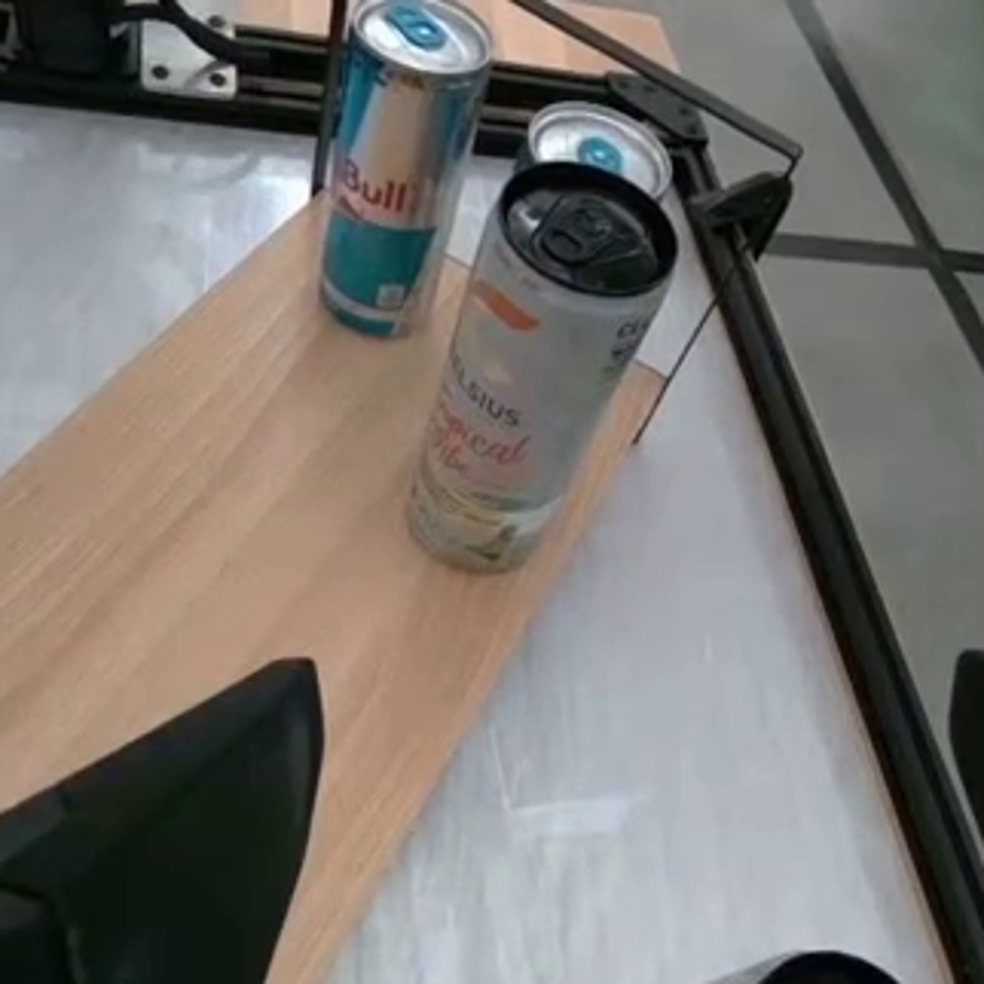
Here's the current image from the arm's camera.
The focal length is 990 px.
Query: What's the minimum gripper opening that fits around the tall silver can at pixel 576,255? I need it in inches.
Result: 2.0 inches
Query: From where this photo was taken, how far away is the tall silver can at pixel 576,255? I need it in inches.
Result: 11.1 inches
